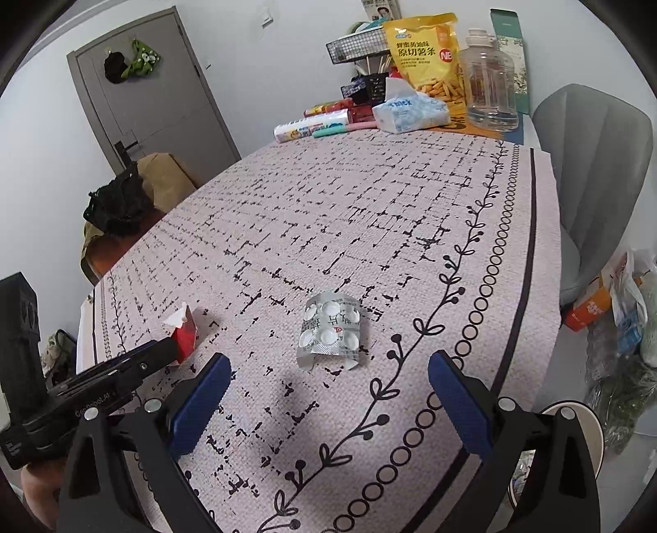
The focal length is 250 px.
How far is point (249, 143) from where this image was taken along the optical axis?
1587mm

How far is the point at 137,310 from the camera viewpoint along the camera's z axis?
26.1cm

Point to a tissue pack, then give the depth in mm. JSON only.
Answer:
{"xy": [409, 113], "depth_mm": 384}

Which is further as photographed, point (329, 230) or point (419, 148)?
point (419, 148)

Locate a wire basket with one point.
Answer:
(357, 47)

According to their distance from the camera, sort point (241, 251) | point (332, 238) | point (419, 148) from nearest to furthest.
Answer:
point (332, 238) < point (241, 251) < point (419, 148)

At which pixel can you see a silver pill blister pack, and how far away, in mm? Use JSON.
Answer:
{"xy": [331, 328], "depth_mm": 138}

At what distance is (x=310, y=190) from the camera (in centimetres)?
32.7

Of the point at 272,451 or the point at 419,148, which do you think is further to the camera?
the point at 419,148

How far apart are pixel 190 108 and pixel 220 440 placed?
2.035 metres

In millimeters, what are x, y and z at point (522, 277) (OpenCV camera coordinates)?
(144, -3, 148)

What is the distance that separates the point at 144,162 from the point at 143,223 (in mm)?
238

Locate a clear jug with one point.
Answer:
(491, 88)

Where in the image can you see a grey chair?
(591, 172)

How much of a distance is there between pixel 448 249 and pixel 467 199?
0.084 metres

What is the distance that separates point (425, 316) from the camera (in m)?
0.155

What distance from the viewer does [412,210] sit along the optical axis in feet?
0.771

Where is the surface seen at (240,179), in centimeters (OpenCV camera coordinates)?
(-18.5, -21.2, 47.2)

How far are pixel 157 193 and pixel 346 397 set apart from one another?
863 mm

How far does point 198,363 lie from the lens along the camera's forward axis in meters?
0.178

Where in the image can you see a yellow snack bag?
[427,58]

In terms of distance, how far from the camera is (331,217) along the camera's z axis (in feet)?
0.863

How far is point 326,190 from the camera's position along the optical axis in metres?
0.311
